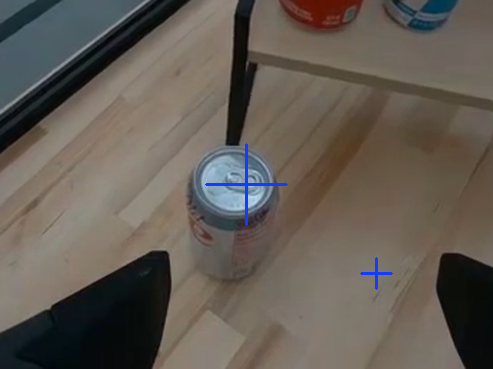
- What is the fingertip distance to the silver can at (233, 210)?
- 0.199m
